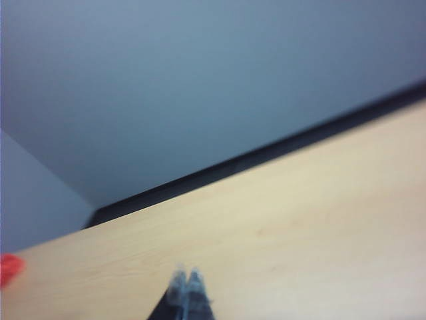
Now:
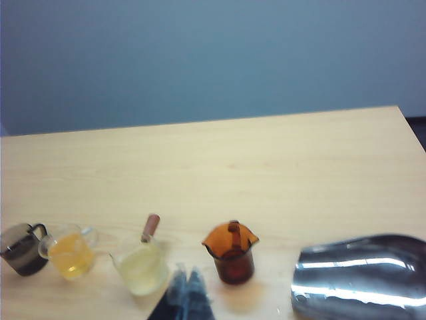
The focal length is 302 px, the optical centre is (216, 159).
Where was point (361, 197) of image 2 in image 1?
[405, 252]
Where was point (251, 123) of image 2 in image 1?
[274, 169]
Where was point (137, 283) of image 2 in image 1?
out of view
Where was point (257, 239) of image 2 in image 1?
out of view
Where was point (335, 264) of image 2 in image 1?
out of view
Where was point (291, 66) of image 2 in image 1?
[316, 63]
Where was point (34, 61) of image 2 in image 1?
[87, 139]
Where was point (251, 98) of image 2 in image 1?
[287, 108]
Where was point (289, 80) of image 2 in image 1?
[319, 77]
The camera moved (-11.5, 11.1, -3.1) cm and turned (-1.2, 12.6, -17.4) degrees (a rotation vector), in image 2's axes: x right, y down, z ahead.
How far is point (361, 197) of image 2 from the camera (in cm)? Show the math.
In image 1: (405, 252)
Lens distortion: small
With the camera's turn undone = (405, 252) rotated by (1.2, -12.6, 17.4) degrees = (292, 275)
Parallax in y = 275 − 197 = 78 px
Pixels from centre = 275 − 159 = 116 px
Depth = (focal length × move down − pixels from centre × move ahead) ÷ parallax = (302 × 11.1 − 116 × (-3.1)) ÷ 78 = (3352.2 − (-359.6)) ÷ 78 = 3711.8 ÷ 78 = 47.6 cm
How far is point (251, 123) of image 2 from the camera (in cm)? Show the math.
In image 1: (274, 169)
Lens distortion: small
With the camera's turn undone = (274, 169) rotated by (1.2, -12.6, 17.4) degrees = (203, 169)
Parallax in x = 203 − 251 = -48 px
Pixels from centre = 203 − 216 = -13 px
Depth = (focal length × move right − pixels from centre × move ahead) ÷ parallax = (302 × (-11.5) − (-13) × (-3.1)) ÷ (-48) = (-3473 − 40.3) ÷ (-48) = -3513.3 ÷ (-48) = 73.2 cm
